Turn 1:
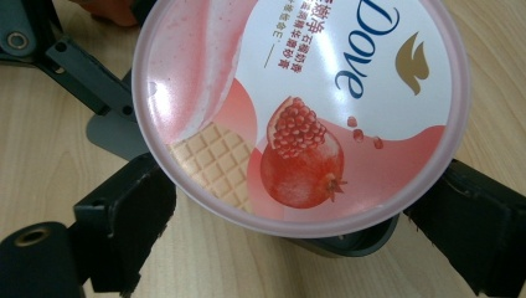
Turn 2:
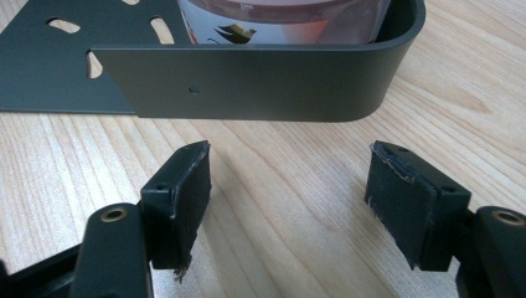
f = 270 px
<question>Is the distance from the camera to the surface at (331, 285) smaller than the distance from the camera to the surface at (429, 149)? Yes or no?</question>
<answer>Yes</answer>
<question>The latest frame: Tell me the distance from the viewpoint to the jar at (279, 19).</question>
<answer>The jar at (279, 19) is at a depth of 3.3 inches.</answer>
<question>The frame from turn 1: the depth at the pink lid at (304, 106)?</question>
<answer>The pink lid at (304, 106) appears at a camera distance of 2.7 inches.</answer>
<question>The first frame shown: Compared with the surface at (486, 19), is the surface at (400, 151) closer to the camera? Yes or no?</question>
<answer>Yes</answer>
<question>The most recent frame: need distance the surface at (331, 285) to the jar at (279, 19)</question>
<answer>Taking depth into account, the surface at (331, 285) and the jar at (279, 19) are 3.5 inches apart.</answer>
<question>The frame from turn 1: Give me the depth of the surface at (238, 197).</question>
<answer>The camera is separated from the surface at (238, 197) by 2.5 inches.</answer>
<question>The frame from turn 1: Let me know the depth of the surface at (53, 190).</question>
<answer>Looking through the camera, the surface at (53, 190) is about 7.5 inches away.</answer>
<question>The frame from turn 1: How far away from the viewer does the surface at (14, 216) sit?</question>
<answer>The distance from the camera to the surface at (14, 216) is 7.3 inches.</answer>
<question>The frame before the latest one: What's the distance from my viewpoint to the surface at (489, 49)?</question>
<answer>The range from the camera to the surface at (489, 49) is 9.0 inches.</answer>
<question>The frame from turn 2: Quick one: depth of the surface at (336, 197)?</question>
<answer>The camera sees the surface at (336, 197) at a depth of 4.2 inches.</answer>
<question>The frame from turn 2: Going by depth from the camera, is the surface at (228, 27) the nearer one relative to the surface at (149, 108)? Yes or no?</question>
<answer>Yes</answer>
